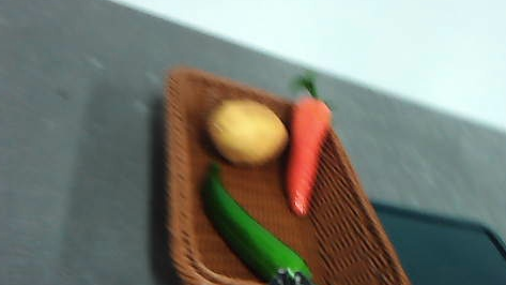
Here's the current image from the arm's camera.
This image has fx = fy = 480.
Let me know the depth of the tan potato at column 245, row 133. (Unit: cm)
Its depth is about 46.1 centimeters.

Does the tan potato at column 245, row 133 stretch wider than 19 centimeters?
no

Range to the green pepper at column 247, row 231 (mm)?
Close to 390 millimeters.

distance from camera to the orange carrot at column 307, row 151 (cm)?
50.3 centimeters.

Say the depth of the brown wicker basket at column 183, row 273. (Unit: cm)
Roughly 29.9 centimeters from the viewpoint.

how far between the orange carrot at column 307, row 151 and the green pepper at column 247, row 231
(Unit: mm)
145 millimeters or so.

